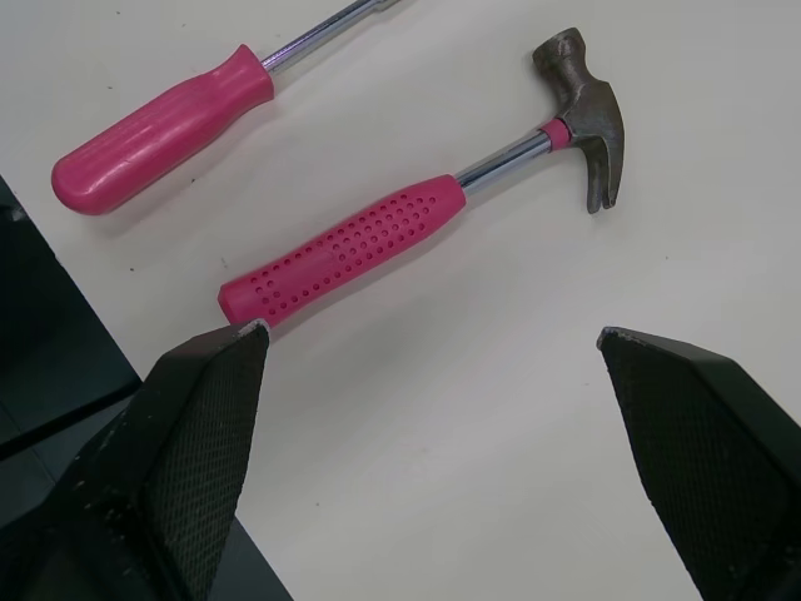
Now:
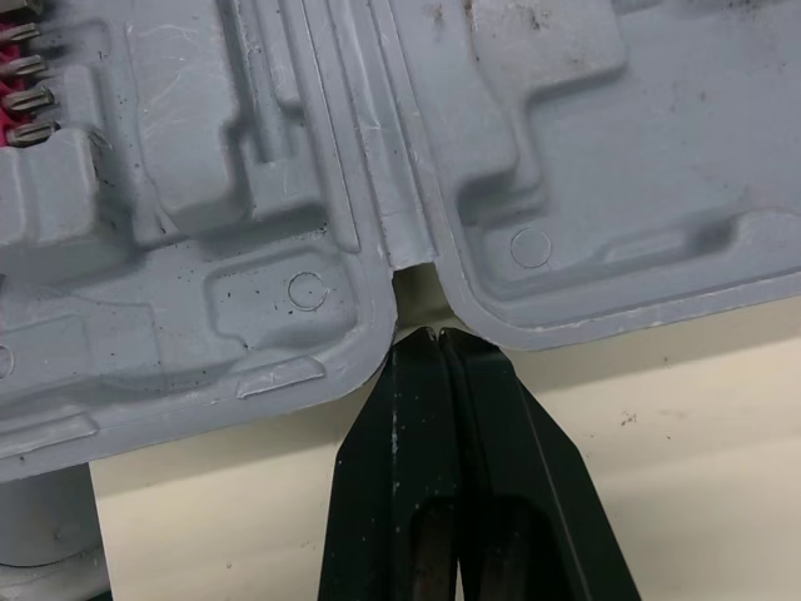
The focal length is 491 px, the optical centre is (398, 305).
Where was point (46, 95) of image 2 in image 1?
out of view
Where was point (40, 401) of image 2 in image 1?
out of view
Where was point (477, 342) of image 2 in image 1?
on the gripper
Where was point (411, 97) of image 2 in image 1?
out of view
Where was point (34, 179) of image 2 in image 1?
out of view
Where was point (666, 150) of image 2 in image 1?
out of view
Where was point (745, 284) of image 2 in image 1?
out of view
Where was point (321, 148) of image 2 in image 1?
out of view
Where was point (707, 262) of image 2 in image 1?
out of view
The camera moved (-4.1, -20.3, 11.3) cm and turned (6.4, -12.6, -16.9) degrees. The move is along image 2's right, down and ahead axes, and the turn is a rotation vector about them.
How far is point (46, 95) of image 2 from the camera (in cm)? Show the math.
Match in image 1: out of view, so can't triangulate
Depth by eye ≈ 10.4 cm
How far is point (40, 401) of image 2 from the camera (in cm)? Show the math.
Match in image 1: out of view, so can't triangulate
Depth by eye ≈ 9.8 cm
